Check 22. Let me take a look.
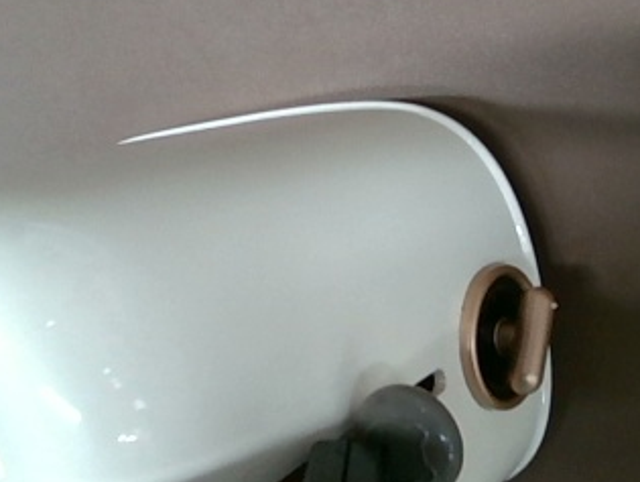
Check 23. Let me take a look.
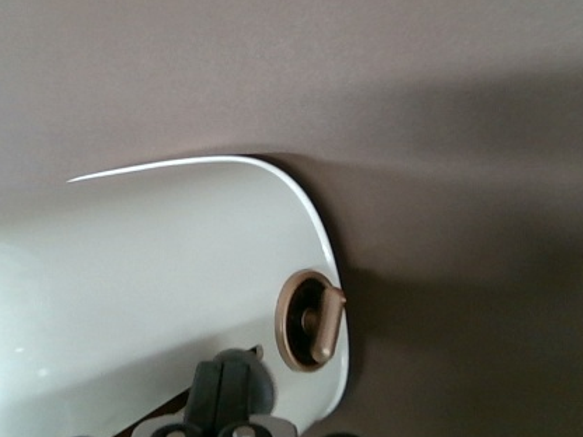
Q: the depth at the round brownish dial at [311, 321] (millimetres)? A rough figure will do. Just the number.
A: 213
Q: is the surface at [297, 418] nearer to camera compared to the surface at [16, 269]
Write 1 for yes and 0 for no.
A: 0
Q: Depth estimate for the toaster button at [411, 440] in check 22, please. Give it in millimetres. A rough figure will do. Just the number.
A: 156
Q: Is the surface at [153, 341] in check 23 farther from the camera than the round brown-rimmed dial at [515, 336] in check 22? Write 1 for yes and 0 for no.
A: 0
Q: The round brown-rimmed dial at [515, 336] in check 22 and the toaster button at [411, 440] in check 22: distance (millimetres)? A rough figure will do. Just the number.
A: 62
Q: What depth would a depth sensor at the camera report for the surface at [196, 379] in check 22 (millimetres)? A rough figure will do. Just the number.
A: 147
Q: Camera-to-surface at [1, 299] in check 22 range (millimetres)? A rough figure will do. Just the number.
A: 149
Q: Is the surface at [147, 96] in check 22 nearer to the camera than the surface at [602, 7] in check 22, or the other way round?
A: surface at [602, 7] in check 22
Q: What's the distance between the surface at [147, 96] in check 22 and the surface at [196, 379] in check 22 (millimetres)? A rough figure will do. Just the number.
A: 230
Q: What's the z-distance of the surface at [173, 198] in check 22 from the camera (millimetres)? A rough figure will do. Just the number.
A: 171
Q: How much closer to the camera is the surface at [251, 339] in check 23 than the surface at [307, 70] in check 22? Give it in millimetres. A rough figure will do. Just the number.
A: 96
